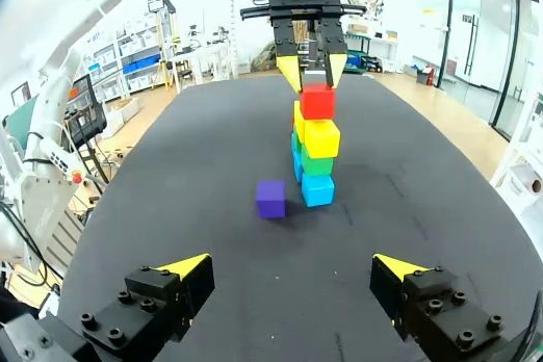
Q1. In the wrist camera's frame, what's the left/right, up/down and forward/back translation from the red cube located at (317, 97) to the green cube located at (312, 166)? Round it.
A1. Left 0 cm / down 6 cm / forward 4 cm.

Q2. Robot gripper fingers open to 5.2 cm: is the purple cube located at (270, 190) narrow enough to fit between them? (yes/no)
A2. Yes.

Q3. quick one: in the image, would the purple cube located at (270, 190) go down or up to get to the yellow cube located at (321, 133)?
A3. Up.

Q4. In the frame, which way do you look from the small solid blue cube located at (317, 187) to find the red cube located at (317, 97): down or up?
A4. Up.

